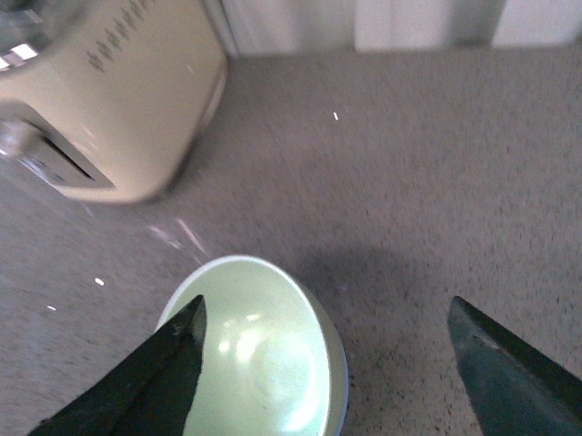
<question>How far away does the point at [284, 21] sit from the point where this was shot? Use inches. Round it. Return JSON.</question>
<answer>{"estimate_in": 16}</answer>
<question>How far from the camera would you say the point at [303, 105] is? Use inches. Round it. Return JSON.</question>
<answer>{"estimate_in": 16}</answer>
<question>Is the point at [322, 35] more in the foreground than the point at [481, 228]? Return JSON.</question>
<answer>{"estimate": false}</answer>
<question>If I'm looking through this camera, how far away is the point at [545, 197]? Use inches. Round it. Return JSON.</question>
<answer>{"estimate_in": 11}</answer>
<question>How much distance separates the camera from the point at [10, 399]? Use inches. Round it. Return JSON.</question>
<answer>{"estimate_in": 12}</answer>
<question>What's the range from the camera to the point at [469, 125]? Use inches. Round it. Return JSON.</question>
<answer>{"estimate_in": 13}</answer>
